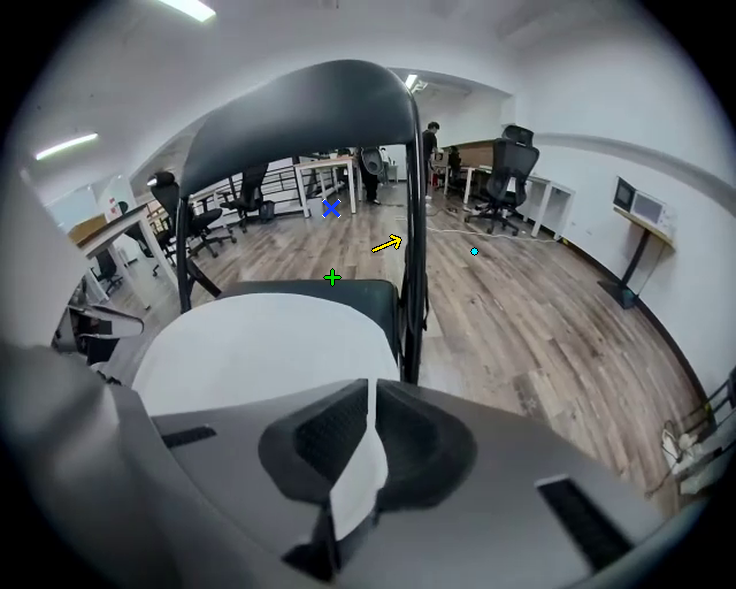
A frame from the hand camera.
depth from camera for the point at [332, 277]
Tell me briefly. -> Approximately 3.4 feet.
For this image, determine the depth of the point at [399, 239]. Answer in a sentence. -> That's 4.8 feet.
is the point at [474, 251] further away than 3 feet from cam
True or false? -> True.
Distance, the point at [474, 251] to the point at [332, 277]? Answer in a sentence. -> I'd say 3.7 feet.
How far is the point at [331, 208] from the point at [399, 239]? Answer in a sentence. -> It comes to 5.6 feet.
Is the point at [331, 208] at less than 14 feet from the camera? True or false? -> True.
